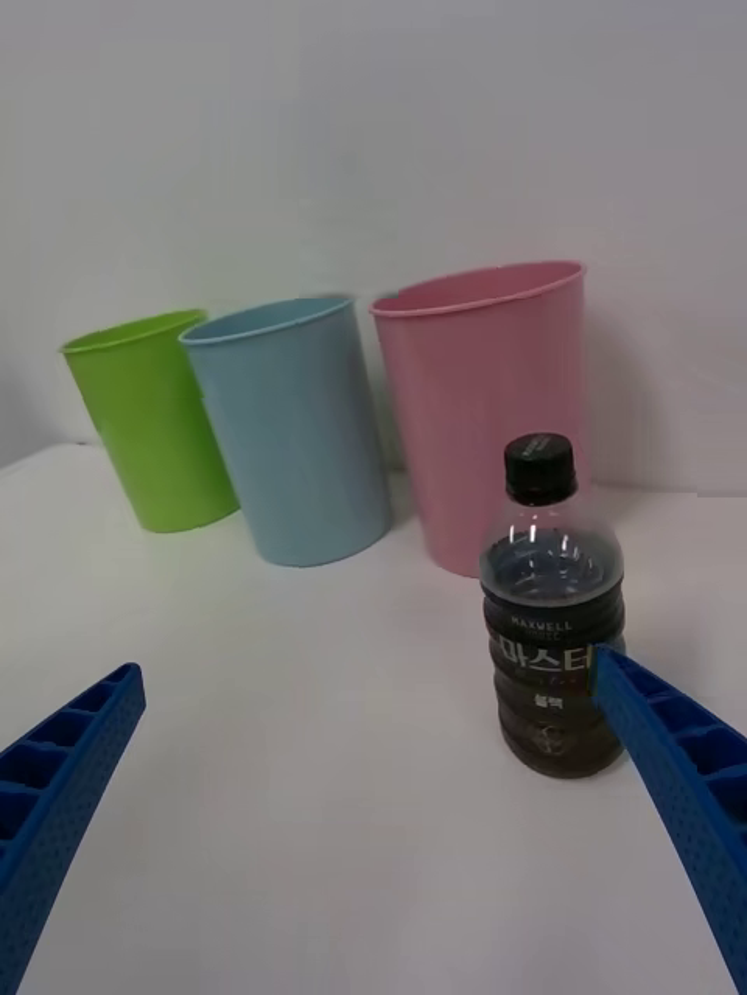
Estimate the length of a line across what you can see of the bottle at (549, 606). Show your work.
Physical size ≈ 6.5 cm
Opposite edges: (483, 609), (623, 603)
Size in the image = √((623 - 483)² + (609 - 603)²) = 140 px
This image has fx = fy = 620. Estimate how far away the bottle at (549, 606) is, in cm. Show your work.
Depth = focal length · physical size / size in the image = 620 · 6.5 / 140 = 28.8 cm
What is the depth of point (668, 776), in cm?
10.5
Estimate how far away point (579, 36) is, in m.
0.438
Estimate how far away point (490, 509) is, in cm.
47.0
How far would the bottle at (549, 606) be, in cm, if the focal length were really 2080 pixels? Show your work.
Depth = focal length · physical size / size in the image = 2080 · 6.5 / 140 = 96.6 cm
